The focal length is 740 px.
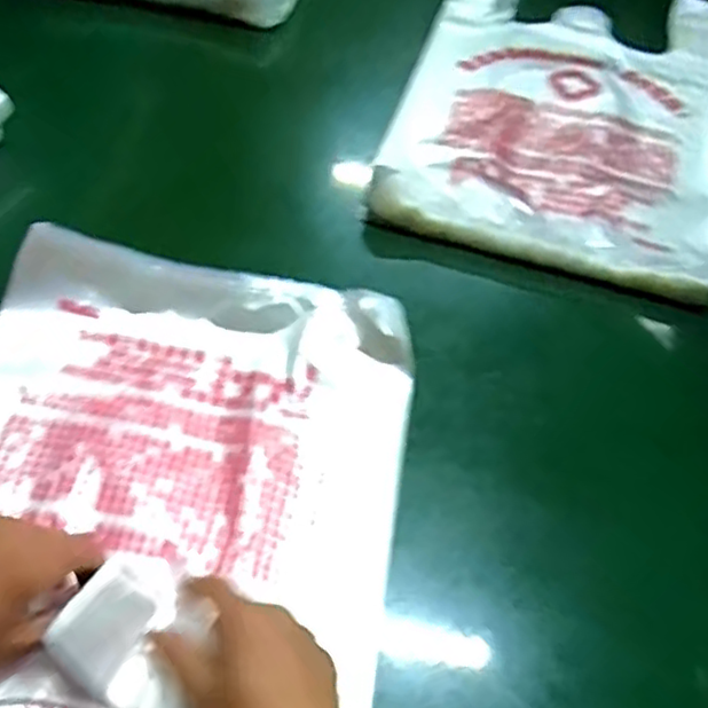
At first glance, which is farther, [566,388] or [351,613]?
[566,388]

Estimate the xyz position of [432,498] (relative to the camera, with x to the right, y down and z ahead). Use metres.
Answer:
(0.049, 0.093, 0.472)

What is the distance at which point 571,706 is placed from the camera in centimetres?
40.1

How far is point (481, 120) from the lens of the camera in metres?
0.719

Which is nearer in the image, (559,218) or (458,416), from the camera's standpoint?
(458,416)

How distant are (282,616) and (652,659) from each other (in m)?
0.217

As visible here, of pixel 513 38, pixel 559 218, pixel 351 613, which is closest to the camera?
pixel 351 613

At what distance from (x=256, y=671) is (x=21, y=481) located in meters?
0.212

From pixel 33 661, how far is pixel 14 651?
0.078ft

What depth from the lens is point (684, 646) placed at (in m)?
0.427

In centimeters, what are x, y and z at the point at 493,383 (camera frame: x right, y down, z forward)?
(10.1, 2.3, 54.9)

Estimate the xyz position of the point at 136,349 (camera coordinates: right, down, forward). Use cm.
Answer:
(-15.4, -0.2, 51.5)

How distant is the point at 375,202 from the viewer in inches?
24.35

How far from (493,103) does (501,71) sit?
0.052 metres

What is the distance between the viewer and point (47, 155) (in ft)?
3.255

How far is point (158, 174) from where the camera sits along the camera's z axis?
1.100m

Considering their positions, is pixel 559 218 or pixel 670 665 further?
pixel 559 218

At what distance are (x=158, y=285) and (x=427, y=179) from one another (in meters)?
0.253

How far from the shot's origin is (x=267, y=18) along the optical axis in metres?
0.781

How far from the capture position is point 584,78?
0.766m

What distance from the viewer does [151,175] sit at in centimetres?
109.7

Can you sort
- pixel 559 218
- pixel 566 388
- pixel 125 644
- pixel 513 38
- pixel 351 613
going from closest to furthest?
pixel 125 644
pixel 351 613
pixel 566 388
pixel 559 218
pixel 513 38

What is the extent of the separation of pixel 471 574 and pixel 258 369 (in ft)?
0.648
